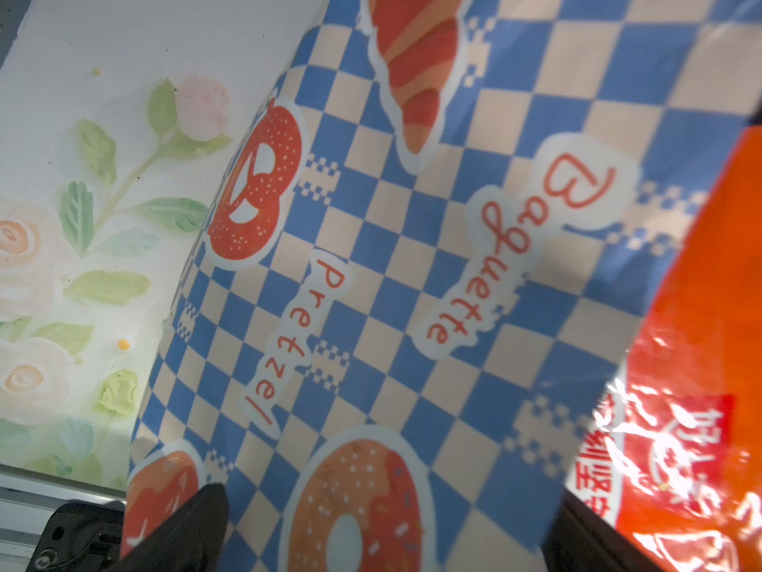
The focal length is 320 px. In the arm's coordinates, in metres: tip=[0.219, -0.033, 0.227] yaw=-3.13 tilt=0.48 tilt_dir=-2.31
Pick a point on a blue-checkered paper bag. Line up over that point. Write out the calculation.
Blue-checkered paper bag: at (429, 270)
Spot straight below the gripper: (302, 330)
Error right in the image ~ 0.007 m
Error up in the image ~ 0.059 m
Image right, in the arm's axes = (cos(yaw), sin(yaw)) = (cos(-3.13), sin(-3.13)) = (-1.000, -0.012)
Image up, in the arm's axes = (-sin(yaw), cos(yaw)) = (0.012, -1.000)
Move = error right * image right + error up * image up = 0.007 * (-1.000, -0.012) + 0.059 * (0.012, -1.000) = (-0.006, -0.059) m
Goal = tip + move = (0.219, -0.033) + (-0.006, -0.059) = (0.213, -0.092) m
Length of the move = sqrt((-0.006)**2 + (-0.059)**2) = 0.059 m
Lined up before the move (within 0.02 m)? 0.059 >= 0.02, so no
